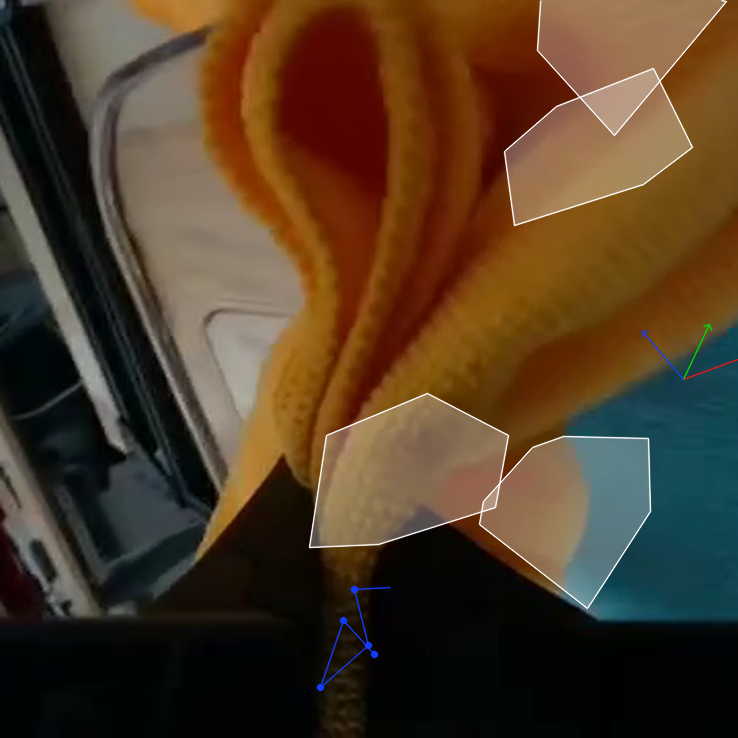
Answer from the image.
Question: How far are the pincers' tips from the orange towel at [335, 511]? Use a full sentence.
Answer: The straight-line distance between the gripper tips and the orange towel at [335, 511] is 0.027 m.

